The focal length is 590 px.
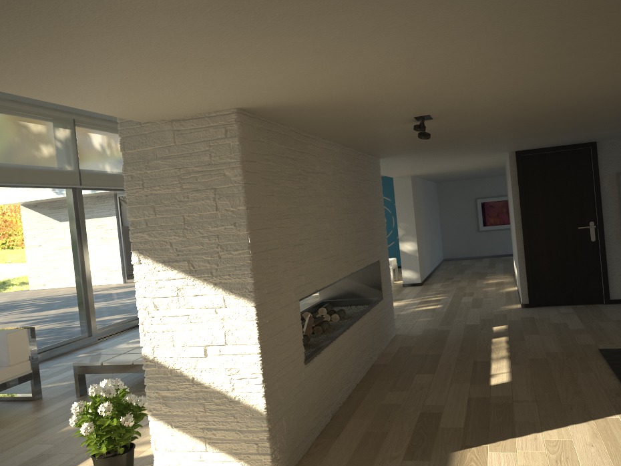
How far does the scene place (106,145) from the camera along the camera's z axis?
8.45 m

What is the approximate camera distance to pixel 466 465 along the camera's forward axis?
309 cm

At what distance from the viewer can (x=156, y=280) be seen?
316 cm

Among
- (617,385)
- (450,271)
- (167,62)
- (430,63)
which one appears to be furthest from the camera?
(450,271)

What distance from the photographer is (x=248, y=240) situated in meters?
2.99

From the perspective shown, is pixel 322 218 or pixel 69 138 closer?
pixel 322 218

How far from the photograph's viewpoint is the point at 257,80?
8.00 feet

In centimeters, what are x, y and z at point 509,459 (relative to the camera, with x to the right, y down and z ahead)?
(105, 120, 311)

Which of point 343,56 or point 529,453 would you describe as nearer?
point 343,56

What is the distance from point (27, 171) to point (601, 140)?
6.75 metres

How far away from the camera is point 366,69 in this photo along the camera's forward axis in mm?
2418

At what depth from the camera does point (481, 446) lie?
3306mm

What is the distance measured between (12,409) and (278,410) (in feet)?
10.2

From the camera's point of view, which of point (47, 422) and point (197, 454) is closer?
point (197, 454)

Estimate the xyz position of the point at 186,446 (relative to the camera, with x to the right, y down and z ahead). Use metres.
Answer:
(-0.66, 1.13, 3.15)

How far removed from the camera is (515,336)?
5.86 m

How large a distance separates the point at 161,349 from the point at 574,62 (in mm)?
2475

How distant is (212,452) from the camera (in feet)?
10.2

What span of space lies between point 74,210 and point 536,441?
642cm

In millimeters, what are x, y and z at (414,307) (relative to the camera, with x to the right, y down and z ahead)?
(1446, 1037, 8224)

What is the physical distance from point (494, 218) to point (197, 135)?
1233 centimetres

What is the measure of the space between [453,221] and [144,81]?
42.7 ft

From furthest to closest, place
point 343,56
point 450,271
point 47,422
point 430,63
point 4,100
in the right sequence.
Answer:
point 450,271
point 4,100
point 47,422
point 430,63
point 343,56
